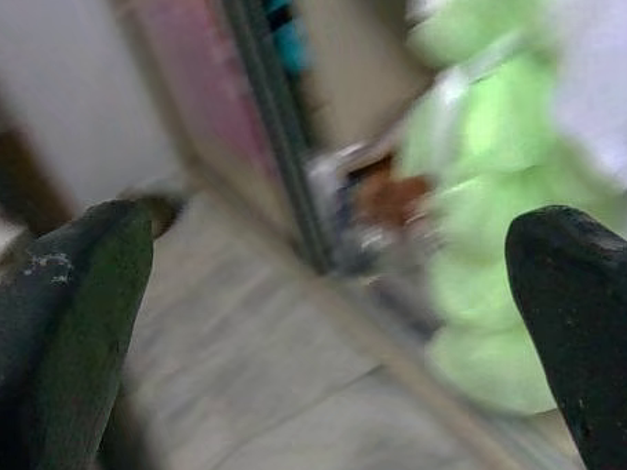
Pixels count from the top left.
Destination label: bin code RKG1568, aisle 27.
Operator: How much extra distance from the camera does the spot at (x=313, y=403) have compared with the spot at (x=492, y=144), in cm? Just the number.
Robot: 51.8
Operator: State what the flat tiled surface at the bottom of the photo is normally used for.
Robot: Walking on
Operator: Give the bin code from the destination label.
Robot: The bin code is RKG1568.
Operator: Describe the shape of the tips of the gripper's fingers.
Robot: Rounded and tapered
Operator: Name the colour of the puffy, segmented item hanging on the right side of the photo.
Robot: The puffy item is light green.
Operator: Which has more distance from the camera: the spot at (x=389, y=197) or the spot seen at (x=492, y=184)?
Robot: spot at (x=389, y=197)
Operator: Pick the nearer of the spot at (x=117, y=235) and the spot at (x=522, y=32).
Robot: spot at (x=117, y=235)
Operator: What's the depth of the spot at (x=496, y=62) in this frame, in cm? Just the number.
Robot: 56.4
